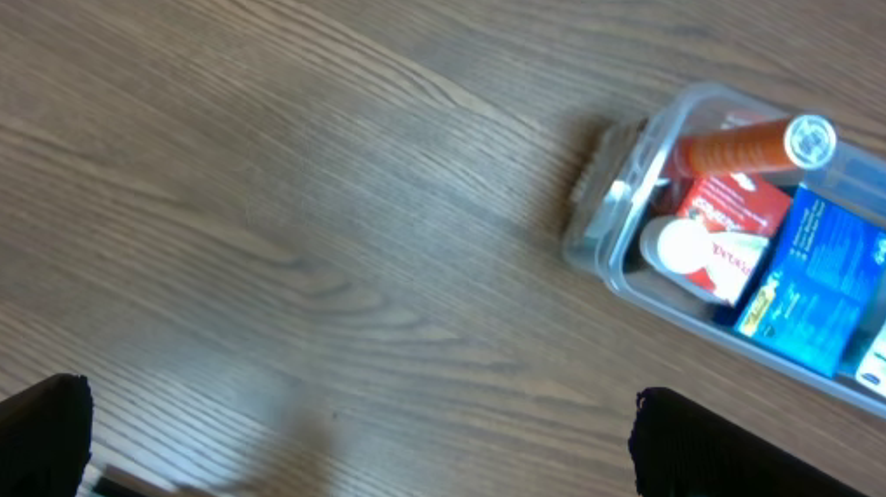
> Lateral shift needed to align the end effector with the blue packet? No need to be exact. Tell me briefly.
33cm to the right.
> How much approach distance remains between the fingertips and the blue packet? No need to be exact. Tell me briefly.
27cm.
